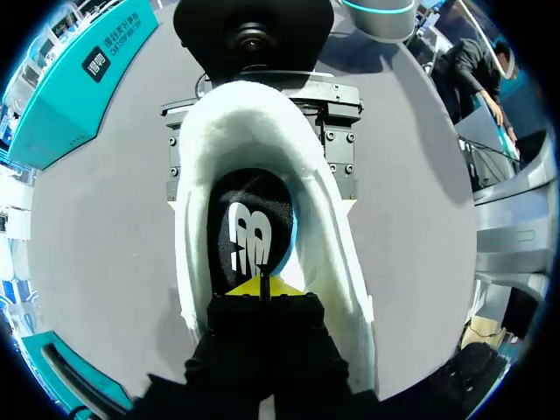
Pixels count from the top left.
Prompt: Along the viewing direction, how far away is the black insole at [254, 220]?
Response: 0.107 m.

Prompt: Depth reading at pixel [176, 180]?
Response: 0.106 m.

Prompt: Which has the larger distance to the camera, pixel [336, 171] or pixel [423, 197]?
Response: Pixel [423, 197].

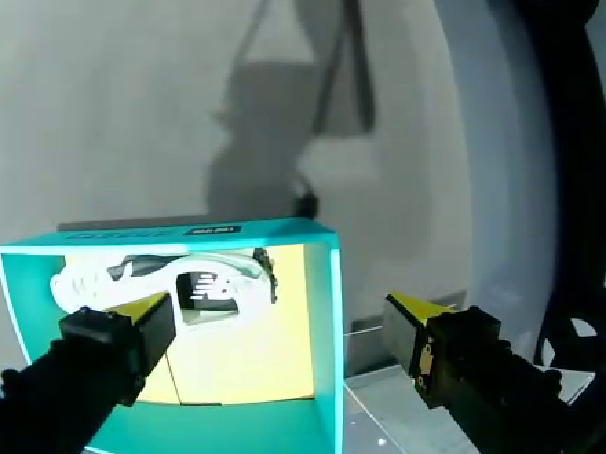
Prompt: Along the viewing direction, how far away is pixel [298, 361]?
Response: 0.397 m.

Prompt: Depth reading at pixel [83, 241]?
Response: 0.232 m.

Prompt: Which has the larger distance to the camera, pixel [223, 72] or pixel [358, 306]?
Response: Pixel [358, 306].

